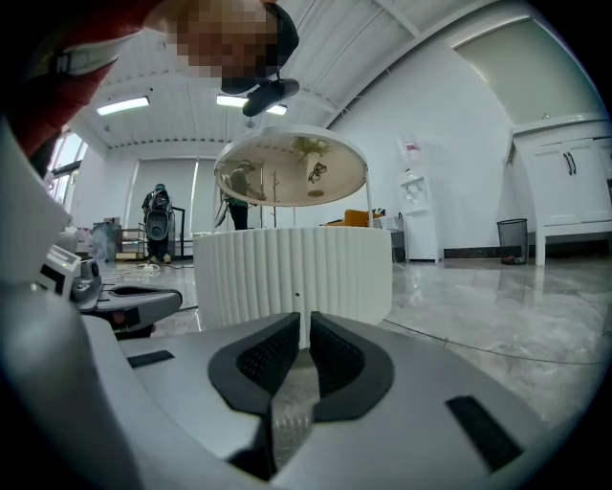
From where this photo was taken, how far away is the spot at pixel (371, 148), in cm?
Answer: It's about 176.4 cm away.
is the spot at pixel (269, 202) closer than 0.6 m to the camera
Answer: no
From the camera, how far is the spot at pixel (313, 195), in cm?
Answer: I'd say 74.5 cm.
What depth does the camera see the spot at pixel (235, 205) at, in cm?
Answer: 193.8 cm.
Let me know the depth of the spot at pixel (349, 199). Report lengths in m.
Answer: Roughly 2.254 m from the viewpoint.
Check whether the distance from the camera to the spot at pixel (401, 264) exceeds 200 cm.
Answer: no
